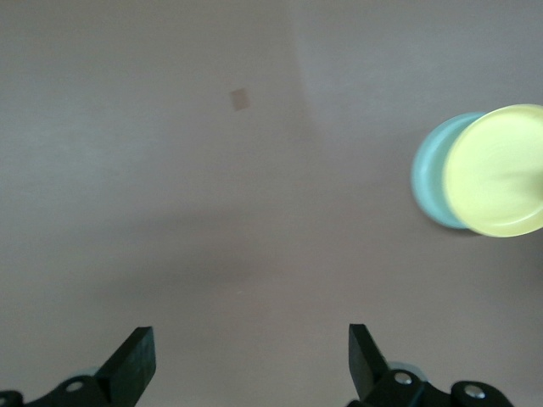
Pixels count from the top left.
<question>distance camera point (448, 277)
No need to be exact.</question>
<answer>Around 54 cm.</answer>
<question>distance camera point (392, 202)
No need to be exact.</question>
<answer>Around 52 cm.</answer>
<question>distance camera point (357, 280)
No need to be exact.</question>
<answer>Around 55 cm.</answer>
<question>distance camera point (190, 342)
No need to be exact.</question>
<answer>Around 58 cm.</answer>
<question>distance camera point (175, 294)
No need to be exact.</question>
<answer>Around 57 cm.</answer>
